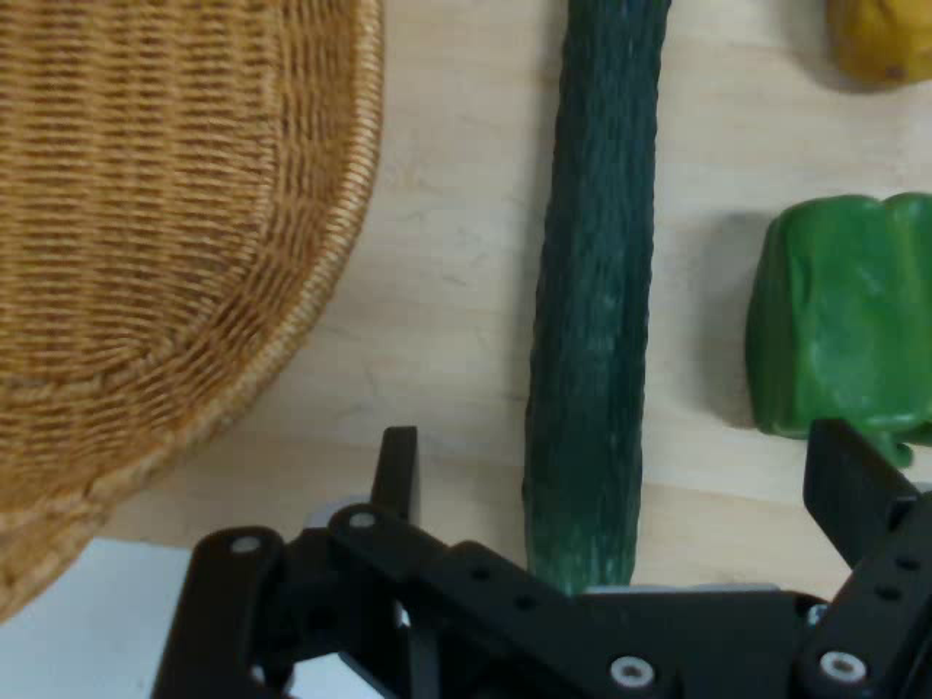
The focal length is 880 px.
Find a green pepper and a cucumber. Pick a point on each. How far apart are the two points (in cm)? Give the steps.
Green pepper: at (839, 316), depth ≈ 26.5 cm
Cucumber: at (593, 284), depth ≈ 29.0 cm
Gap in the image plane ≈ 7.1 cm
Depth gap = 29.0 - 26.5 = 2.5 cm
Straight-line distance = sqrt(gap in the image plane^2 + depth gap^2) = sqrt(7.1^2 + 2.5^2) = 7.5 cm
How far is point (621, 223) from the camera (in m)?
0.29
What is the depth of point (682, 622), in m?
0.11
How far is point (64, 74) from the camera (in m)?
0.33
